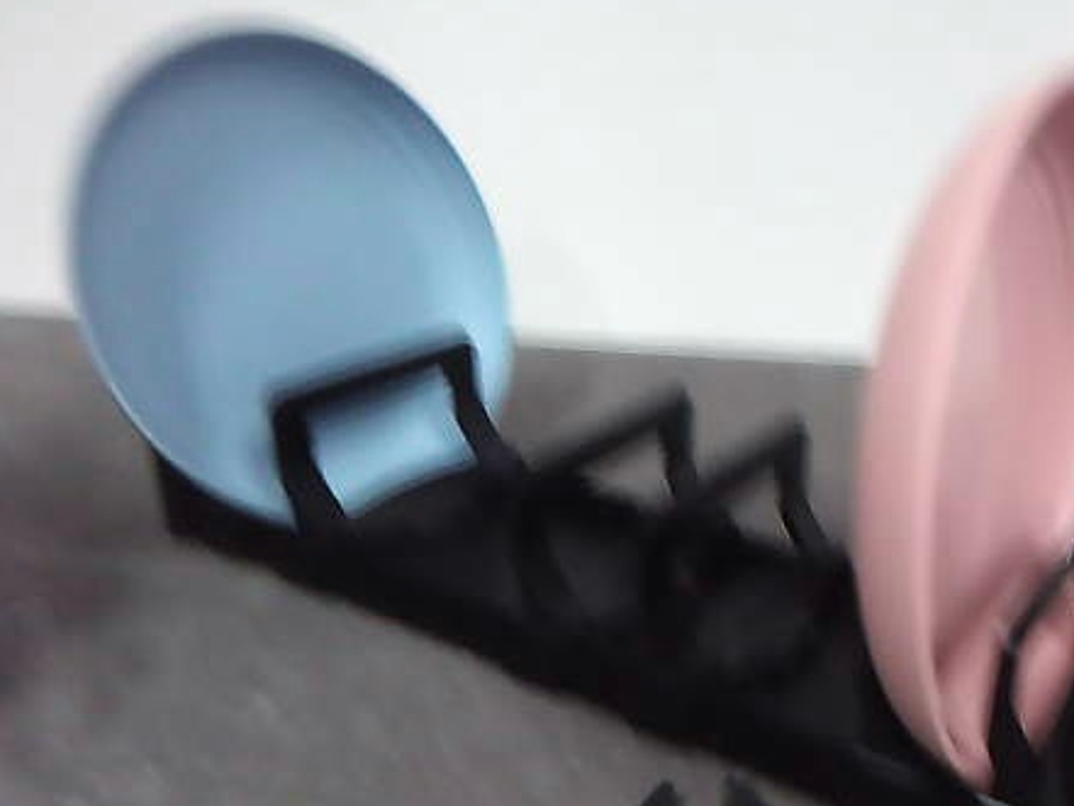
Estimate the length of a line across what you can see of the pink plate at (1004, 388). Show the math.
Physical size ≈ 16.8 cm
Edges: (954, 765), (1043, 86)
Apparent size = √((1043 − 954)² + (765 − 86)²) = 685 px
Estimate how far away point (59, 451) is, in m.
0.529
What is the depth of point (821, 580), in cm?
40.7
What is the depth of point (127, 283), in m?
0.394
